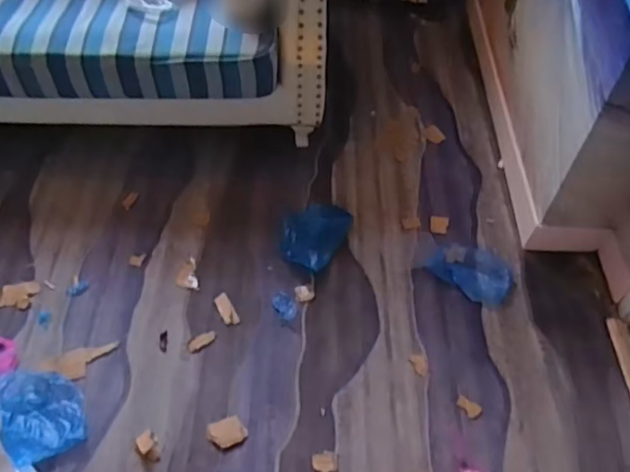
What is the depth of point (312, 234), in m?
1.540
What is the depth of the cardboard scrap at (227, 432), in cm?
129.2
